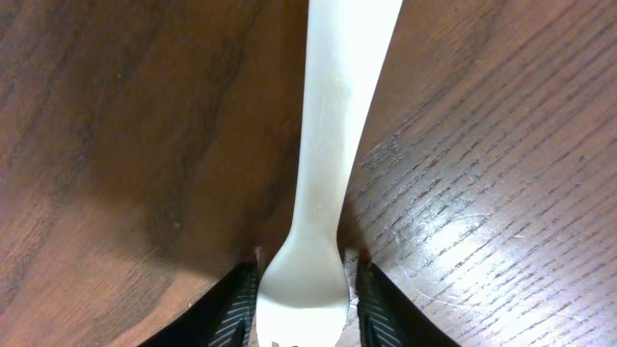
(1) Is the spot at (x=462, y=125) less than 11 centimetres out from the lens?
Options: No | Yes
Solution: Yes
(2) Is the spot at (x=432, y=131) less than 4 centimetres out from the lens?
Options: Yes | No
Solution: No
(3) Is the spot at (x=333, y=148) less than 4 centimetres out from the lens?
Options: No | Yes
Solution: No
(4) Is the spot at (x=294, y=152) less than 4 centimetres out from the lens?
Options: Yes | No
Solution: No
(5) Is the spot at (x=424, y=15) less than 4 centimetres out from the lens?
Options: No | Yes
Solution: No
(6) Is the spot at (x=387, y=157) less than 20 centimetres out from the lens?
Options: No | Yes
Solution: Yes
